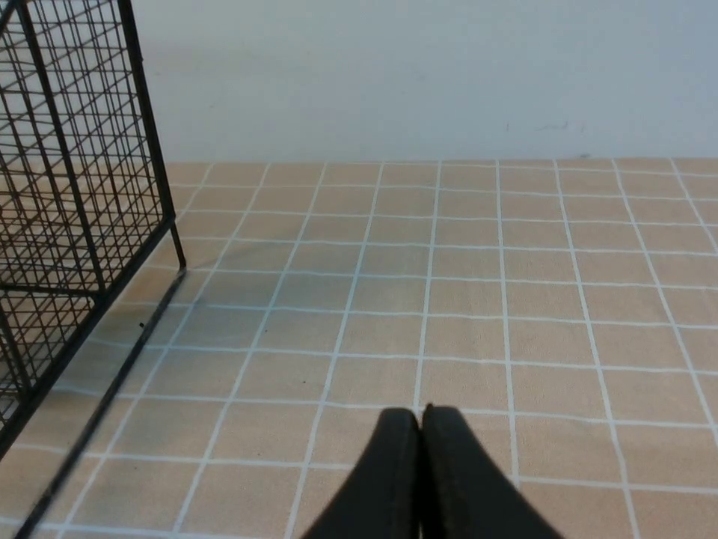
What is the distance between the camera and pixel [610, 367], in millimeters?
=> Estimated at 372 millimeters.
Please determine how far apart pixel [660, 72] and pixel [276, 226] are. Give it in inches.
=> Approximately 13 inches.
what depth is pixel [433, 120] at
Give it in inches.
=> Approximately 23 inches.
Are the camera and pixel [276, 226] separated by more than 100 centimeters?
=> no
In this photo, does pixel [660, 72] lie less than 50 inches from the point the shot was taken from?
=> yes
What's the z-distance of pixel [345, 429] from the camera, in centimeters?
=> Pixel [345, 429] sits about 35 centimeters away.
